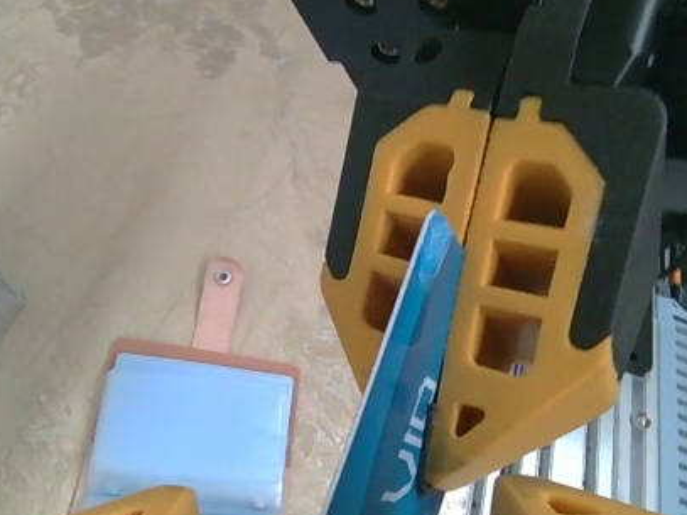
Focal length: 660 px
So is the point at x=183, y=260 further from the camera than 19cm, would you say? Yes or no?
yes
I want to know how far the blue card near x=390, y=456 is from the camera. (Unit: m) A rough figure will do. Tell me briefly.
The blue card near x=390, y=456 lies at roughly 0.10m from the camera.
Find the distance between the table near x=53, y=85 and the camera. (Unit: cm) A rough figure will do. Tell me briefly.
Seen from the camera, the table near x=53, y=85 lies at a depth of 44cm.
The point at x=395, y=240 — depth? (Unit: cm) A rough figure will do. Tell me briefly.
The depth of the point at x=395, y=240 is 12cm.
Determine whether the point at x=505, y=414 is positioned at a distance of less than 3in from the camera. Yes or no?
no
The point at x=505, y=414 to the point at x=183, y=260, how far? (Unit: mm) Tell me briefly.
A straight line from the point at x=505, y=414 to the point at x=183, y=260 would be 320mm long.
